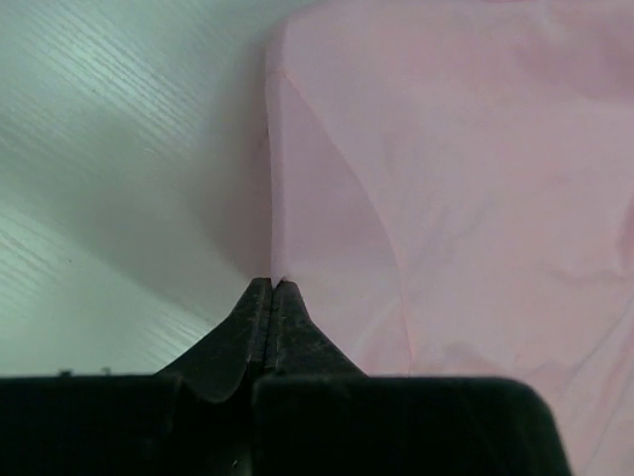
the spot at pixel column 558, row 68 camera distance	30.9 centimetres
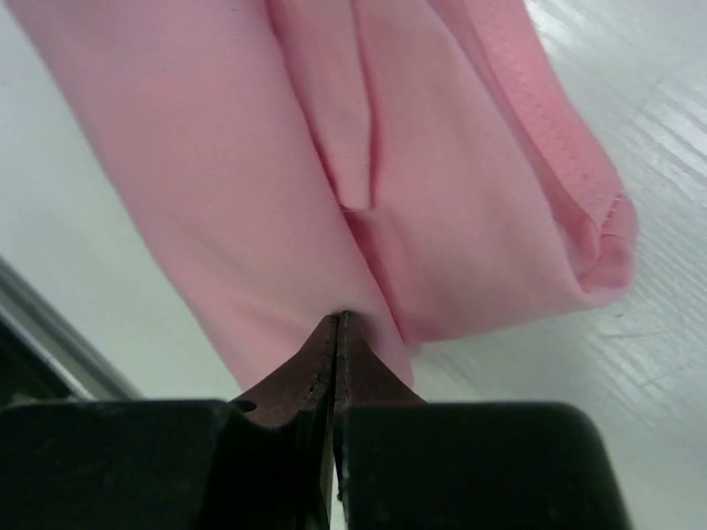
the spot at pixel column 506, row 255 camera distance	12.9 centimetres
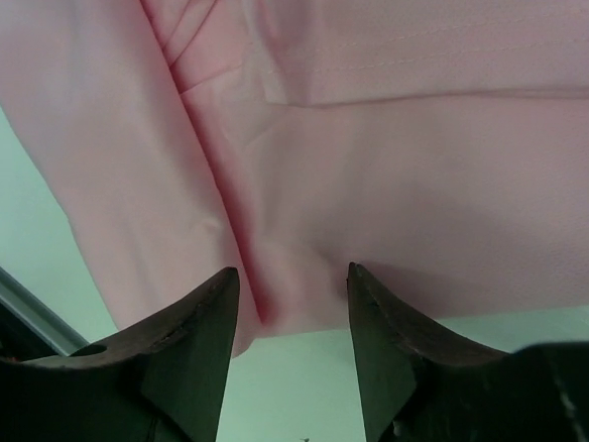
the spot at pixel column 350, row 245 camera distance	15.5 centimetres
